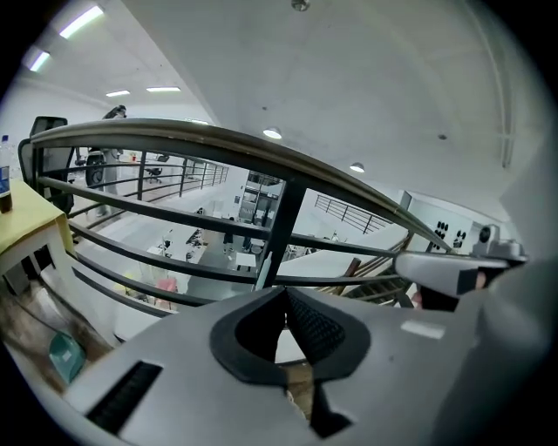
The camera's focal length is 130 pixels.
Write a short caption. A fisheye view over a railing into a bright white workspace.
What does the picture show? A wide-angle view from a gripper looks past a dark metal railing on an upper level, with a white room containing tables and shelves below.
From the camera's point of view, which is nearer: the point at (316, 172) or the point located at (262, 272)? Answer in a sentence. Of the point at (316, 172) and the point located at (262, 272), the shallower in depth is the point at (316, 172).
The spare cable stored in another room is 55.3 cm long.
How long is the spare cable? 55.3 cm
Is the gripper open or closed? It isn't clear from this photo whether the gripper is open or closed.
